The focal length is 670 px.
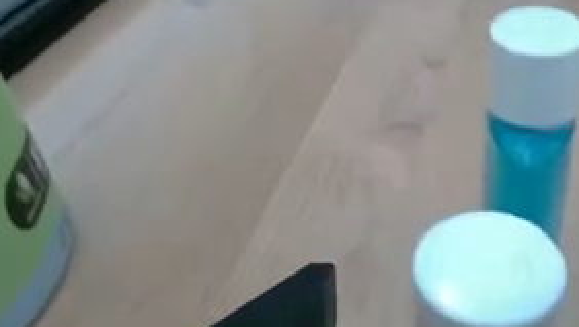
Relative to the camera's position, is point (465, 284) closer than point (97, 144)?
Yes

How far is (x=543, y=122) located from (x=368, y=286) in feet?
0.286

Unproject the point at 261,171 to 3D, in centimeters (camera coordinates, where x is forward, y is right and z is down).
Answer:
(26.5, -0.9, 0.3)

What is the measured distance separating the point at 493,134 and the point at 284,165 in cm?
12.1

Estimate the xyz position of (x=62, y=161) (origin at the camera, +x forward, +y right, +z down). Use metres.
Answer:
(0.293, -0.090, -0.001)

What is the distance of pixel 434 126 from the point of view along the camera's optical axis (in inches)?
10.58

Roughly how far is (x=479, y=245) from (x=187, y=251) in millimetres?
156

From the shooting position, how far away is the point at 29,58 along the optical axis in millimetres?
368

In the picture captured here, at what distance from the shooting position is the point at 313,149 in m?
0.271

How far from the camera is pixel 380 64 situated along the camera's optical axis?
313 millimetres

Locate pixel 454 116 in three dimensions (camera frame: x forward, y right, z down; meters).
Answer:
(0.272, 0.069, -0.020)

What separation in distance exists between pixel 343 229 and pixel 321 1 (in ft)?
0.599

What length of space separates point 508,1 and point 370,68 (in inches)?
3.79

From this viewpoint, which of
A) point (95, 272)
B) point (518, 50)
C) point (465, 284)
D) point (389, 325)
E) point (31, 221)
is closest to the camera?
point (465, 284)

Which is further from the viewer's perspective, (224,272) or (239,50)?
(239,50)

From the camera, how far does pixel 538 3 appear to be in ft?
1.108

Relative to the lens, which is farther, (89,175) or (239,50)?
(239,50)

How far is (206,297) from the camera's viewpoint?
220 mm

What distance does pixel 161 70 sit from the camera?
0.340 meters

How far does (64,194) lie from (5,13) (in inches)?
5.91

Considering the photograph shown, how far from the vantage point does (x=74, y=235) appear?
0.253 meters

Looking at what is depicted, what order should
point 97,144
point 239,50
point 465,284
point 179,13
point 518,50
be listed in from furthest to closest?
1. point 179,13
2. point 239,50
3. point 97,144
4. point 518,50
5. point 465,284

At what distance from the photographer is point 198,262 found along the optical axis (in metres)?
0.232
